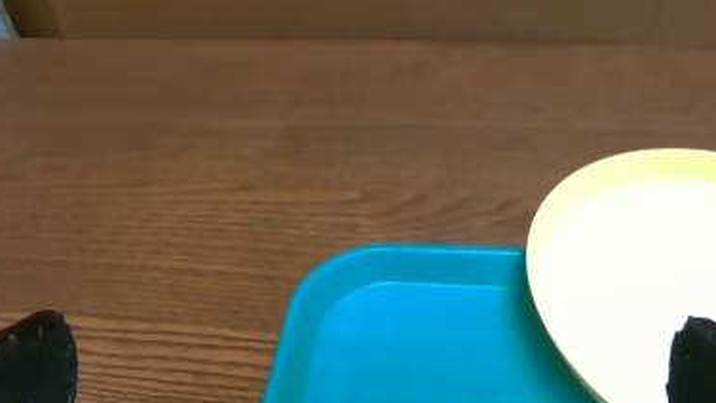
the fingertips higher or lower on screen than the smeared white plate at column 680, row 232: lower
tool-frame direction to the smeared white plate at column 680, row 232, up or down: down
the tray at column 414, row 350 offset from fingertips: 0.8 inches right, 5.7 inches down, 5.5 inches forward
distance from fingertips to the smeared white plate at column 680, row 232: 10.9 inches
